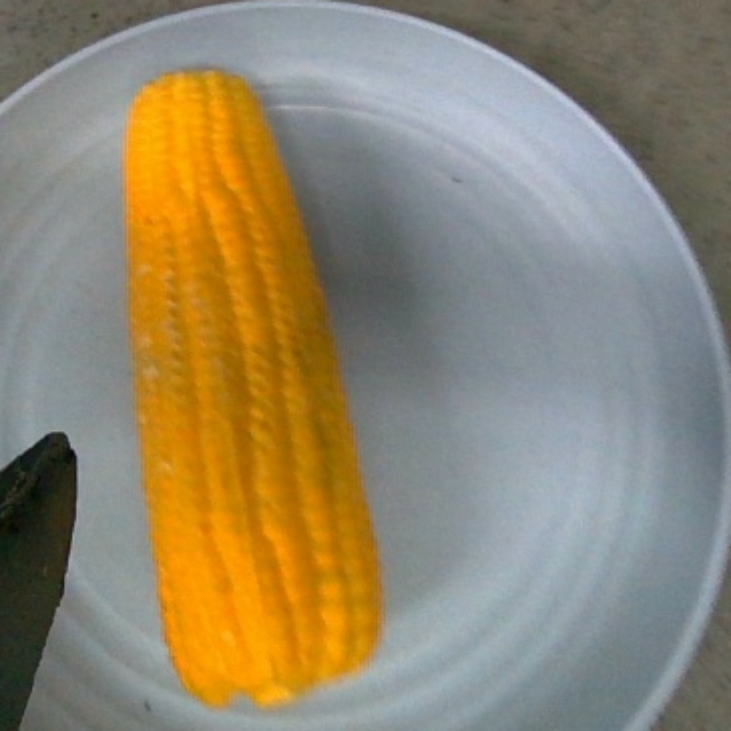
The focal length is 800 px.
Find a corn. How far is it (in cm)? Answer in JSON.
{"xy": [250, 464], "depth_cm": 17.3}
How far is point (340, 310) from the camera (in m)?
0.229
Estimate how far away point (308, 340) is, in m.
0.189
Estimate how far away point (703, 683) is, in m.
0.210
